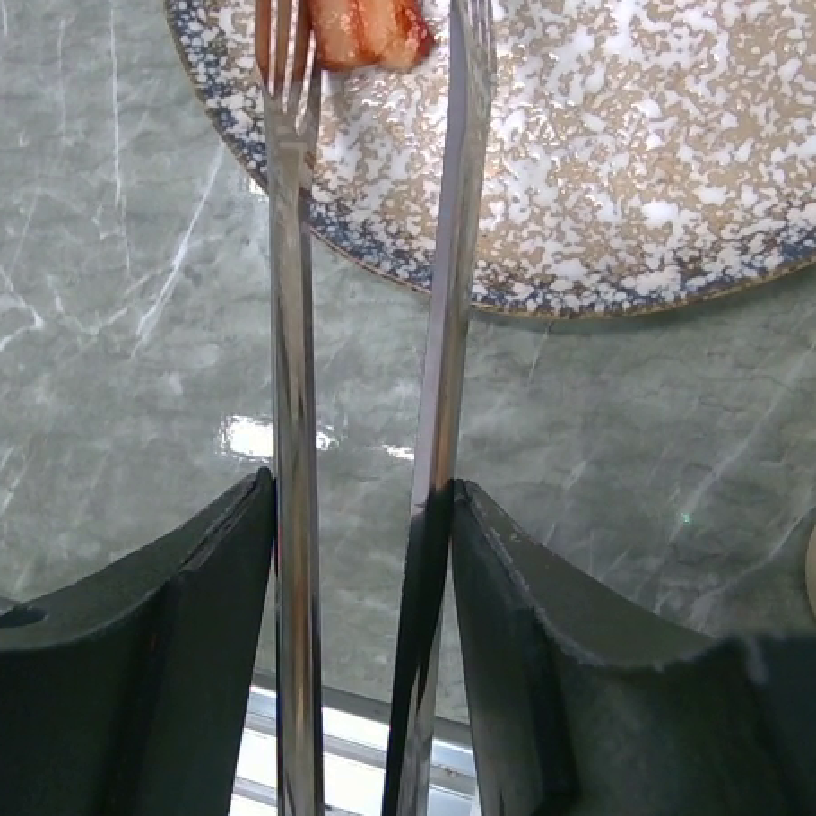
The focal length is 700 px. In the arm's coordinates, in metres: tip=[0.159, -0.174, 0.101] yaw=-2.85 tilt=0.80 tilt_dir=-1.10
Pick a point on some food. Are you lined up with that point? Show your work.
Food: pixel (366, 15)
Where the gripper would land if lowered straight down: (426, 434)
Gap right in the picture ≈ -0.017 m
Gap up in the picture ≈ 0.134 m
Picture right, in the arm's axes = (cos(yaw), sin(yaw)) = (cos(-2.85), sin(-2.85)) = (-0.958, -0.287)
Picture up, in the arm's axes = (-sin(yaw), cos(yaw)) = (0.287, -0.958)
Move = gap right × picture right + gap up × picture up = -0.017 × (-0.958, -0.287) + 0.134 × (0.287, -0.958) = (0.055, -0.123) m
New position = tip + move = (0.159, -0.174) + (0.055, -0.123) = (0.214, -0.297) m
Distance to move = √(0.055² + (-0.123)²) = 0.135 m
Lined up (within 0.02 m)? 0.135 ≥ 0.02, so no
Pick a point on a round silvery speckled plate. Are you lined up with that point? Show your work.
Round silvery speckled plate: pixel (702, 135)
Where the gripper would land if lowered straight down: (426, 434)
Gap right in the picture ≈ 0.083 m
Gap up in the picture ≈ 0.093 m
Picture right, in the arm's axes = (cos(yaw), sin(yaw)) = (cos(-2.85), sin(-2.85)) = (-0.958, -0.287)
Picture up, in the arm's axes = (-sin(yaw), cos(yaw)) = (0.287, -0.958)
Move = gap right × picture right + gap up × picture up = 0.083 × (-0.958, -0.287) + 0.093 × (0.287, -0.958) = (-0.053, -0.113) m
New position = tip + move = (0.159, -0.174) + (-0.053, -0.113) = (0.106, -0.287) m
Distance to move = √((-0.053)² + (-0.113)²) = 0.125 m
Lined up (within 0.02 m)? 0.125 ≥ 0.02, so no
